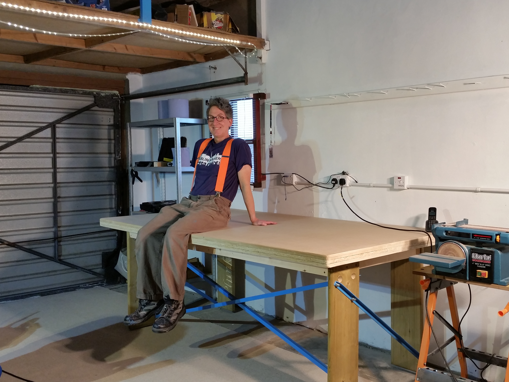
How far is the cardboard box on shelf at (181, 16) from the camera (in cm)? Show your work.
Endpoints: (165, 9), (197, 25)
Actual size ≈ 30.9 cm
Size in the image = sqrt((197 - 165)^2 + (25 - 9)^2) = 36 px
Focal length ≈ 490 px
Distance from the camera = focal length * actual size / size in the image = 490 * 30.9 / 36 = 420.6 cm
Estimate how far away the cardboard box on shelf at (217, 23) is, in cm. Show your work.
Endpoints: (196, 19), (237, 27)
Actual size ≈ 36.9 cm
Size in the image = sqrt((237 - 196)^2 + (27 - 19)^2) = 42 px
Distance from the camera = focal length * actual size / size in the image = 490 * 36.9 / 42 = 430.5 cm
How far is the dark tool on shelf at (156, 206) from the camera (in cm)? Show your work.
Endpoints: (139, 206), (176, 203)
Actual size ≈ 37.8 cm
Size in the image = sqrt((176 - 139)^2 + (206 - 203)^2) = 37 px
Distance from the camera = focal length * actual size / size in the image = 490 * 37.8 / 37 = 500.6 cm
